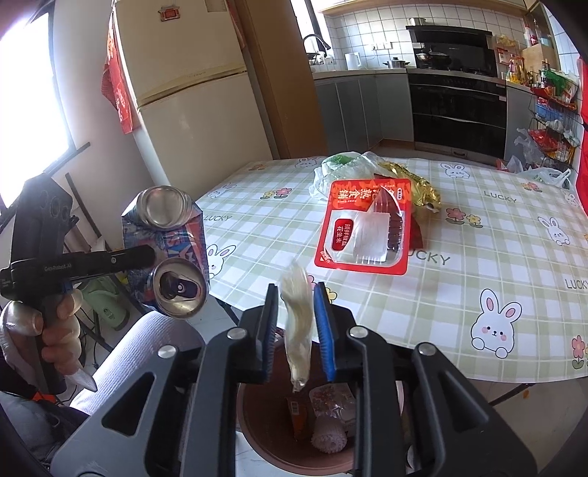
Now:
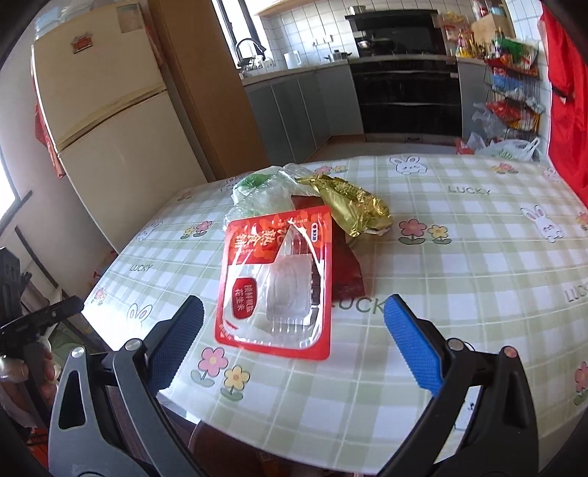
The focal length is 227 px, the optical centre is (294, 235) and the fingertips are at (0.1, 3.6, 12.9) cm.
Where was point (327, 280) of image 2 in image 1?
[406, 224]
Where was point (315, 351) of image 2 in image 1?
[397, 269]
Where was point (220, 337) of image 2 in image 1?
[319, 260]
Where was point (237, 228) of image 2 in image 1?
[340, 186]
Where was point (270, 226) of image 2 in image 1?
[367, 187]
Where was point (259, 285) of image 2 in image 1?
[354, 227]
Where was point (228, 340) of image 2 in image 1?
[327, 263]
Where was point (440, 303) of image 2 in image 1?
[473, 262]
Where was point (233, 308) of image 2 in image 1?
[333, 240]
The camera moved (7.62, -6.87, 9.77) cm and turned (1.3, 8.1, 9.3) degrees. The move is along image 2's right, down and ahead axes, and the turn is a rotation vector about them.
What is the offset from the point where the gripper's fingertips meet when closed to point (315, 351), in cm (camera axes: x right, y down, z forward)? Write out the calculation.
Match in image 1: (397, 269)
Lens distortion: too large to triangulate
Estimated depth ≈ 17.2 cm
Right of the camera ≈ 1.8 cm
Down from the camera ≈ 9.8 cm
From the fingertips = (right, down, depth) - fingertips = (1.8, 9.8, 17.2) - (0.1, 3.6, 12.9) = (1.7, 6.2, 4.3) cm
Between the fingers? no
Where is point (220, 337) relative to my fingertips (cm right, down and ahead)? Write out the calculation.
Match in image 1: (319, 260)
Lens distortion: too large to triangulate
Estimated depth ≈ 21.6 cm
Right of the camera ≈ -7.9 cm
Down from the camera ≈ 10.9 cm
From the fingertips = (right, down, depth) - fingertips = (-7.9, 10.9, 21.6) - (0.1, 3.6, 12.9) = (-8.0, 7.3, 8.7) cm
Between the fingers? no
